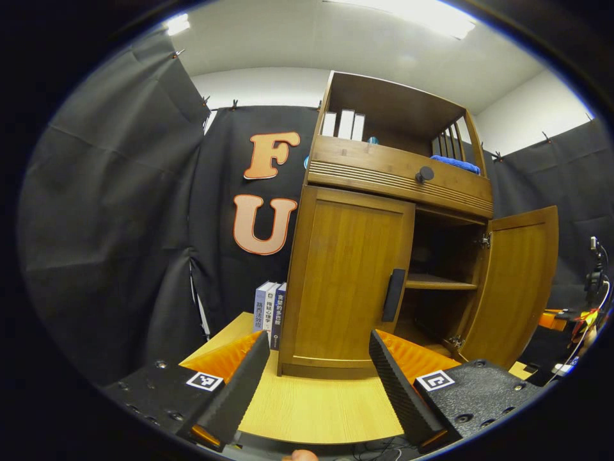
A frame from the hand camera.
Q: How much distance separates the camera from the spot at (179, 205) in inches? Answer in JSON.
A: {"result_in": 34.3}
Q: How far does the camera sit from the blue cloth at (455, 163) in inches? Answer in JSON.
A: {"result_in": 19.6}
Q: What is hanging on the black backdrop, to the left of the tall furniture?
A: Two large orange-toned letters, an F and a U, are hanging there.
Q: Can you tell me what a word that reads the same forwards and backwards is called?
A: A palindrome
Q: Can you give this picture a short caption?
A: Wooden cabinet with one door open
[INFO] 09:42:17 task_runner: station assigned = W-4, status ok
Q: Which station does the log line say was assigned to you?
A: The assigned station is W-4.
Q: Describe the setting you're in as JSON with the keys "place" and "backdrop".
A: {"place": "indoors", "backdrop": "black fabric sheets"}
